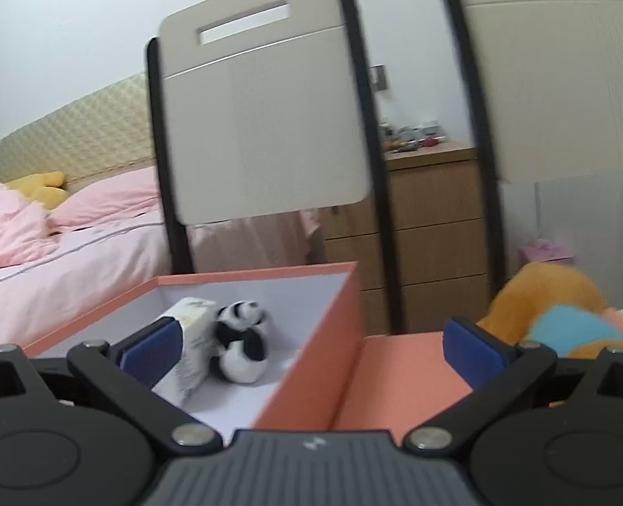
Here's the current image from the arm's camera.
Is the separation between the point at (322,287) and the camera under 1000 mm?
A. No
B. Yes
B
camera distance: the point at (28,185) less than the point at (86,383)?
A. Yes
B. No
B
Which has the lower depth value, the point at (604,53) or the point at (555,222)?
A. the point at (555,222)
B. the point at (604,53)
B
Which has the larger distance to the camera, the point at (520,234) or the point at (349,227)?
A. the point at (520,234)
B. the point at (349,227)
A
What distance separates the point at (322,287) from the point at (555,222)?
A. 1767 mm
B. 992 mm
B
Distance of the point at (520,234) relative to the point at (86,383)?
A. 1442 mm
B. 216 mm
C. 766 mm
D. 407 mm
A
